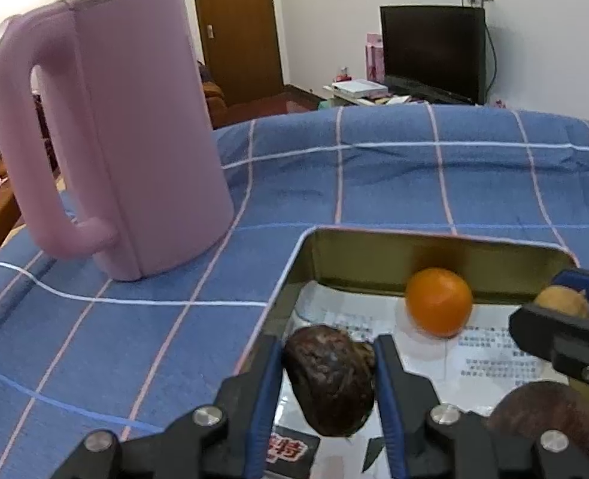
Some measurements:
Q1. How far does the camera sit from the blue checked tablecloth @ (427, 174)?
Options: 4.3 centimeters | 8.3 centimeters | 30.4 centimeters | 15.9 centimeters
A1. 30.4 centimeters

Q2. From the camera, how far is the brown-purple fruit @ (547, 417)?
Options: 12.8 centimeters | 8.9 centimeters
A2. 8.9 centimeters

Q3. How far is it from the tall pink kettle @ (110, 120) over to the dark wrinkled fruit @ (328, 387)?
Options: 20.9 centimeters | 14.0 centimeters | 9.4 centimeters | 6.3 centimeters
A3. 20.9 centimeters

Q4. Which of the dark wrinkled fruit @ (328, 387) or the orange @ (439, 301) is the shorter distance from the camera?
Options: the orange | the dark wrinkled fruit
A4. the dark wrinkled fruit

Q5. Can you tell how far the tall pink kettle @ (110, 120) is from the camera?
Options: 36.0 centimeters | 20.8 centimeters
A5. 20.8 centimeters

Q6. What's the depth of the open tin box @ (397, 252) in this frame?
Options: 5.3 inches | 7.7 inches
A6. 7.7 inches

